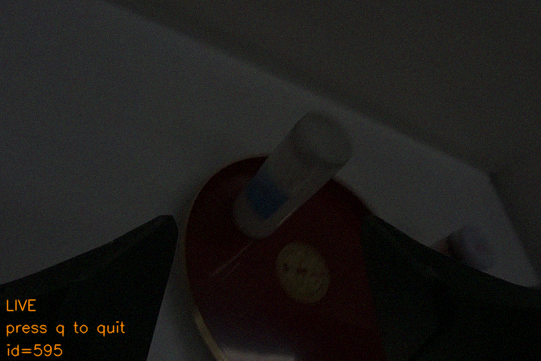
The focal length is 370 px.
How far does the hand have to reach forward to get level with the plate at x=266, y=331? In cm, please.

3.6

